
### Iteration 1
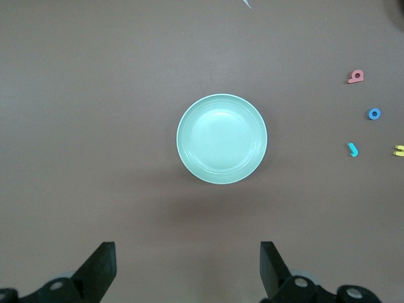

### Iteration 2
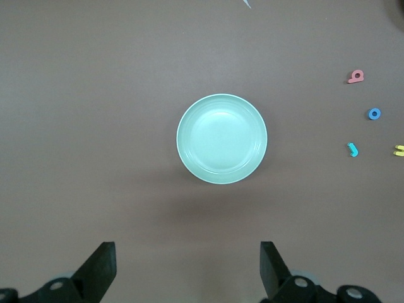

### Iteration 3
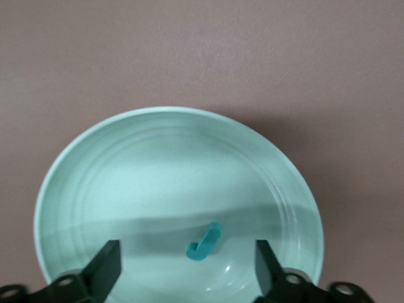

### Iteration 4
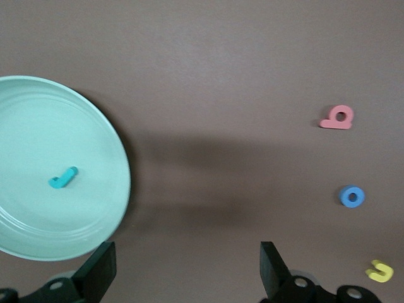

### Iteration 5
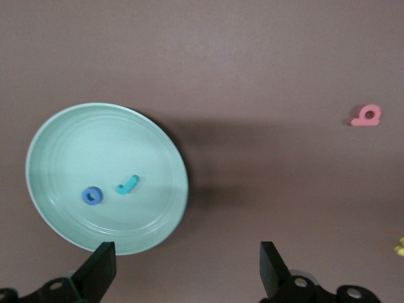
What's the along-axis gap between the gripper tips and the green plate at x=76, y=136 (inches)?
5.6 inches
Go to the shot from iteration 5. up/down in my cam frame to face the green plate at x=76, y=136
up
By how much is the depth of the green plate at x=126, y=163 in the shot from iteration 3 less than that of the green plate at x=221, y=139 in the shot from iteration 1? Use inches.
14.9 inches
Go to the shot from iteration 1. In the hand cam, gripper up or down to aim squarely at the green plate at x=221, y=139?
up
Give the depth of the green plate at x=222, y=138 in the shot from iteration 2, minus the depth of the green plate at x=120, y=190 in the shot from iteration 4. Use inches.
11.5 inches
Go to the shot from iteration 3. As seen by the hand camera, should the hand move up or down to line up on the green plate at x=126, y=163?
up
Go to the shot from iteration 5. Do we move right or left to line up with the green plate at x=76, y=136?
left
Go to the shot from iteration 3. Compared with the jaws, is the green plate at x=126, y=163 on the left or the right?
left
